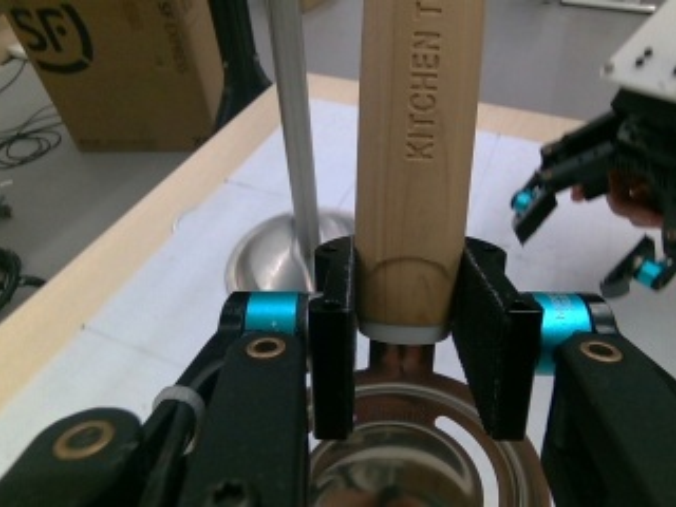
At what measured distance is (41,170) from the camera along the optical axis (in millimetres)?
1604

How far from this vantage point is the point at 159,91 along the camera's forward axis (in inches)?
58.30

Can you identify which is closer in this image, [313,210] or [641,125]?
[641,125]

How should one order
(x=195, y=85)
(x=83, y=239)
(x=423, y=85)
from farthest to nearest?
(x=195, y=85), (x=83, y=239), (x=423, y=85)

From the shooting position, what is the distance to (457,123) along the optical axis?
8.1 cm

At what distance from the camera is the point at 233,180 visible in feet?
1.607

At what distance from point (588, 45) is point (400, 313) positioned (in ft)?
8.532

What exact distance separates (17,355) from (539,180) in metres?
0.408

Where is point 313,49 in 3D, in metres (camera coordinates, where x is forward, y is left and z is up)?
(2.207, 0.114, 0.980)

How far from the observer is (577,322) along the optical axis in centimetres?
7.4

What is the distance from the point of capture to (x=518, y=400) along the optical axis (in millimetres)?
75

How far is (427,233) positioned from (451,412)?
3.6 cm

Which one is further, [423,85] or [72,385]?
[72,385]

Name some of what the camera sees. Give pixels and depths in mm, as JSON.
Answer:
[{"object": "wooden-handled utensil", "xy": [419, 136], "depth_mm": 81}]

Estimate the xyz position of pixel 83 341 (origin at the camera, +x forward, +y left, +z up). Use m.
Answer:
(0.358, 0.194, -0.067)

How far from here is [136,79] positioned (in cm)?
145.3

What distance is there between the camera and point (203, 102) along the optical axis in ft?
4.928
